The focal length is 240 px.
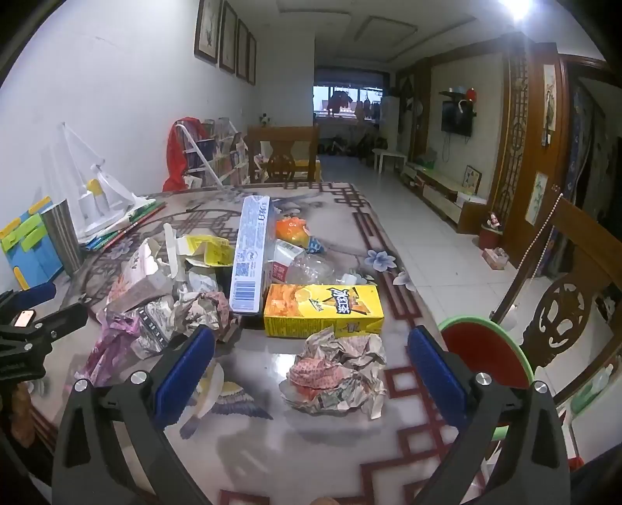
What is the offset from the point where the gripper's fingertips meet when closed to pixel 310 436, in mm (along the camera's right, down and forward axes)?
(-2, 117, 40)

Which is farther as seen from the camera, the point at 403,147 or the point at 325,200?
the point at 403,147

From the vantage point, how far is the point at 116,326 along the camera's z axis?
17.6 centimetres

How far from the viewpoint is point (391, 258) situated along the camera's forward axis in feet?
1.34

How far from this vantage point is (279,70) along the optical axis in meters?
2.67

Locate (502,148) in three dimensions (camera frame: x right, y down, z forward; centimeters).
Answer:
(192.7, -114.1, 162.2)

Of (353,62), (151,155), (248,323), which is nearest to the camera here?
(248,323)

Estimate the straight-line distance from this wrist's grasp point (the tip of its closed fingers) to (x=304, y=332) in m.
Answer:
0.13

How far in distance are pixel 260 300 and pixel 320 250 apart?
0.19m

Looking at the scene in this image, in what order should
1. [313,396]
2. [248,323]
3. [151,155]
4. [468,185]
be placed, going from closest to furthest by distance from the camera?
[313,396]
[248,323]
[151,155]
[468,185]

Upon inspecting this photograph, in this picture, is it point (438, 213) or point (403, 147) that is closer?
point (438, 213)

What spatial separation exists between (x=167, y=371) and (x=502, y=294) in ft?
6.65

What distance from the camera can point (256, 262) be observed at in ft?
0.87

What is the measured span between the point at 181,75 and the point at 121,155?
0.70m

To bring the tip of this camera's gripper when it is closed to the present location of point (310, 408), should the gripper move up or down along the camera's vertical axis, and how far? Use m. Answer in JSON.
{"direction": "down", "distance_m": 0.098}

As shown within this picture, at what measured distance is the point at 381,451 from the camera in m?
0.15

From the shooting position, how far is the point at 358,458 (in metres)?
0.15

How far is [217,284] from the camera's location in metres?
0.29

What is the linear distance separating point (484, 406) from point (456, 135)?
3.56 meters

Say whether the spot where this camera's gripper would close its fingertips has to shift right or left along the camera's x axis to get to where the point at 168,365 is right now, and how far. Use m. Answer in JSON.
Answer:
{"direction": "left", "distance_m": 0.053}

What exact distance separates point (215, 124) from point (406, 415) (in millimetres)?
1782

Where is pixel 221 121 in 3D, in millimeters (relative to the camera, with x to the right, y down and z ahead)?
(-675, -1064, 1491)

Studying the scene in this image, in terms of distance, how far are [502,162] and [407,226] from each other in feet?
4.26

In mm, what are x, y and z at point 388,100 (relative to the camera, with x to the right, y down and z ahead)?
(1611, -3363, 3967)

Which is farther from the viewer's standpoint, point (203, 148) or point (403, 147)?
point (403, 147)

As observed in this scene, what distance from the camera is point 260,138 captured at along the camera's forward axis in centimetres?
118.9

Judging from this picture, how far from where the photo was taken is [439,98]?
263.6 centimetres
